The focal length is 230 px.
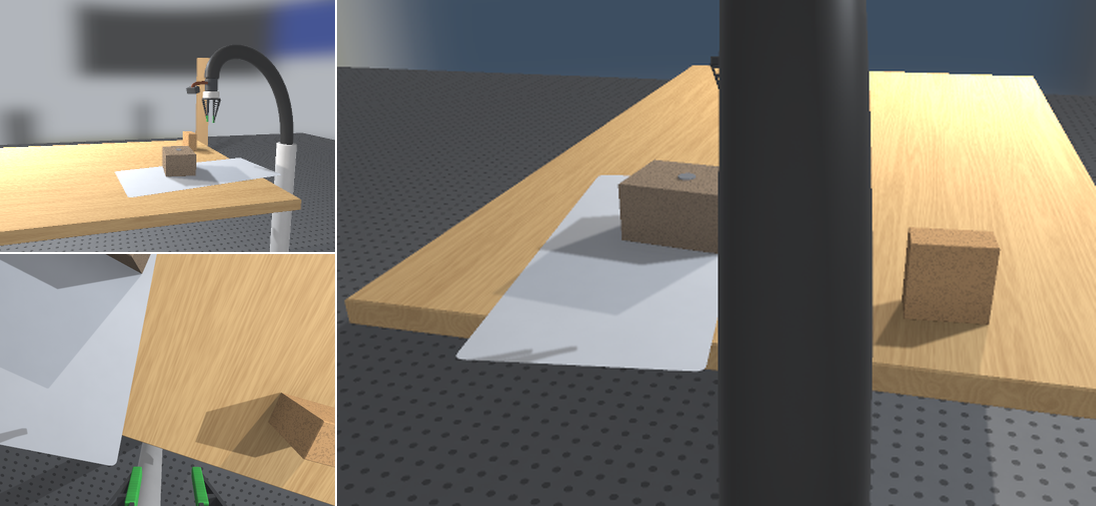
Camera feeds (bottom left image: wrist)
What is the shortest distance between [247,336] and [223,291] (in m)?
0.058

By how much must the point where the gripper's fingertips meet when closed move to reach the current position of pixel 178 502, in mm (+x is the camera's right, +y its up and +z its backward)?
(64, -627, -1131)

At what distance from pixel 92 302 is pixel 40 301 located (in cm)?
5.7

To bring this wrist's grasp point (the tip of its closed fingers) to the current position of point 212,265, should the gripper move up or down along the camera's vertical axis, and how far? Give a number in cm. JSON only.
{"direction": "up", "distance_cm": 17.7}

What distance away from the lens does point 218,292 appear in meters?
0.249

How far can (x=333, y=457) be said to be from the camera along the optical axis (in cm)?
21.3

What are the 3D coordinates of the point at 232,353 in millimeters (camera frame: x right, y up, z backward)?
(77, 32, -267)

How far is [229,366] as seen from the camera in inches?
10.66

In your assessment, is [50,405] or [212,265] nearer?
[212,265]

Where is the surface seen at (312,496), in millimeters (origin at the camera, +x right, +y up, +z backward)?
(207, -166, -322)

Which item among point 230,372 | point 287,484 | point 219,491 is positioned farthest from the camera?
point 219,491

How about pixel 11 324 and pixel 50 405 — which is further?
pixel 50 405

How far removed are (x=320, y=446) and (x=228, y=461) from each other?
4.83 inches

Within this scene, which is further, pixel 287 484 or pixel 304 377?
pixel 287 484

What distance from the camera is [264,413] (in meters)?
0.287

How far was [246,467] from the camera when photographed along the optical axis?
0.309 metres

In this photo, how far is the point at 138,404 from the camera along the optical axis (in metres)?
0.284

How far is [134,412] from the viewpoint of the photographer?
287 millimetres

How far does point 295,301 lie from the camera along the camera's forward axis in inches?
9.88

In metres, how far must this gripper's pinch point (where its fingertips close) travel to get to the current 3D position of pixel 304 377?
0.224

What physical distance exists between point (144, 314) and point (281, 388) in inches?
7.40

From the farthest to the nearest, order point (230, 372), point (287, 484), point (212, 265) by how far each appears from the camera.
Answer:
1. point (287, 484)
2. point (230, 372)
3. point (212, 265)

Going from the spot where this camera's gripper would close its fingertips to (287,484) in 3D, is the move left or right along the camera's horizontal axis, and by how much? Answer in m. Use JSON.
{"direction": "right", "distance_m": 0.168}

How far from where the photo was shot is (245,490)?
124.8cm

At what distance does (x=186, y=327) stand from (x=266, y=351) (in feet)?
0.322

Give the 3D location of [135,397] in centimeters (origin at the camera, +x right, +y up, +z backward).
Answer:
(-3.9, -2.1, -28.1)

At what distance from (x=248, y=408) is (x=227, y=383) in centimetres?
4.4
